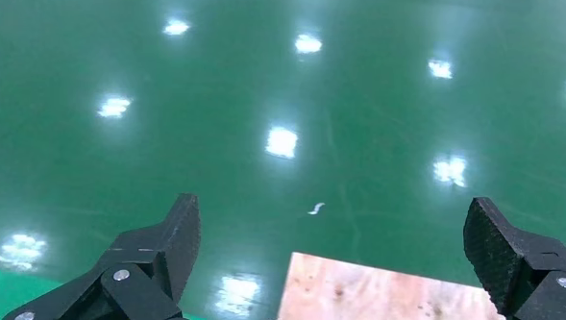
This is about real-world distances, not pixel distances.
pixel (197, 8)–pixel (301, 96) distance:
364 millimeters
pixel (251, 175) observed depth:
674 millimeters
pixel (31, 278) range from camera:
572 millimeters
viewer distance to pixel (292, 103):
783 millimeters
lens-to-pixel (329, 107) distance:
774 millimeters
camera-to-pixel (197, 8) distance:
976 millimeters
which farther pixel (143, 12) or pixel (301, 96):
pixel (143, 12)
